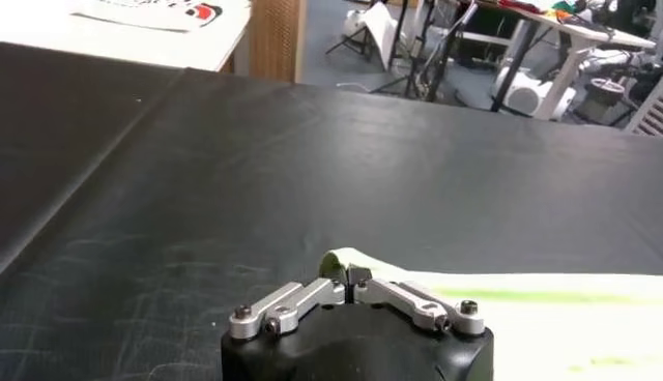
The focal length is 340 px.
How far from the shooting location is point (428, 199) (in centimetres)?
33.0

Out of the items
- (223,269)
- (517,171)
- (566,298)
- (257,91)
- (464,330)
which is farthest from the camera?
(257,91)

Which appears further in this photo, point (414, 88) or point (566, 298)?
point (414, 88)

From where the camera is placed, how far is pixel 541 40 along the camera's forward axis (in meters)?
3.058

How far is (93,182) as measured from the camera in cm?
27.2

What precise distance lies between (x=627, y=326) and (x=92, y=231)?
39.7 cm

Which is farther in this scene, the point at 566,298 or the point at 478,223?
the point at 478,223

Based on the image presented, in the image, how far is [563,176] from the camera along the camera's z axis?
406 millimetres

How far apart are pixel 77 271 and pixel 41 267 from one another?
0.069ft

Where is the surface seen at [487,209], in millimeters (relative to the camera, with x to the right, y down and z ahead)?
(152, 17, 333)

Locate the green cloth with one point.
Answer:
(347,262)

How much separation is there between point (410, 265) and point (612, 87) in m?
3.328

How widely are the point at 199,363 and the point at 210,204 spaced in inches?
5.02

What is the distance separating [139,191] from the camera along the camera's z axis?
27.4 cm

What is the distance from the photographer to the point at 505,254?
28.8 centimetres

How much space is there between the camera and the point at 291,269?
23.8cm

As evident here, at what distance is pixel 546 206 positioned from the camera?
13.83 inches

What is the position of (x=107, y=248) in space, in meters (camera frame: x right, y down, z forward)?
(-0.151, 0.038, 0.227)
